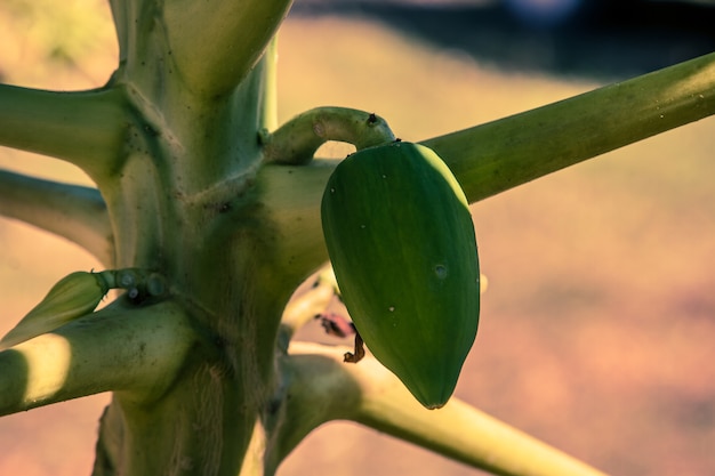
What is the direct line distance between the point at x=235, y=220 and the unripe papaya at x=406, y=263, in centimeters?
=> approx. 16.6 cm
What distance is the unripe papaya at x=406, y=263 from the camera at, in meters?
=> approx. 0.662 m
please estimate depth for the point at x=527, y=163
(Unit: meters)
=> approx. 0.742 m
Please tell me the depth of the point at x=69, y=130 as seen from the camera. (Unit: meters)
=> approx. 0.783 m
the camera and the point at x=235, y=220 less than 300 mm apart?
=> no
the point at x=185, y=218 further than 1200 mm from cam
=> no
